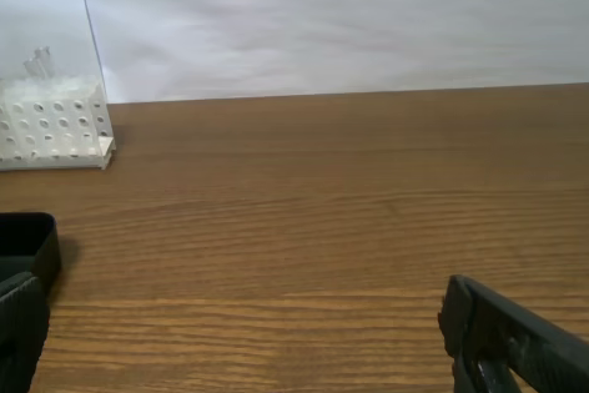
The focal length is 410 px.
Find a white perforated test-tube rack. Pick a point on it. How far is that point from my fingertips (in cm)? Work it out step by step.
Where the fingertips would meet: pixel (243, 299), depth ≈ 9.9 cm
White perforated test-tube rack: pixel (24, 124), depth ≈ 44.5 cm
Ahead = object depth − fingertip depth = 44.5 − 9.9 = 34.6 cm
Right of the fingertips ≈ -23.9 cm
Down from the fingertips ≈ -8.5 cm
Total distance = √(ahead² + right² + down²) = √(34.6² + (-23.9)² + (-8.5)²) = 42.9 cm
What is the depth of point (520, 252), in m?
0.33
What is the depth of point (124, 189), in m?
0.44
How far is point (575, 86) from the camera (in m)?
0.60
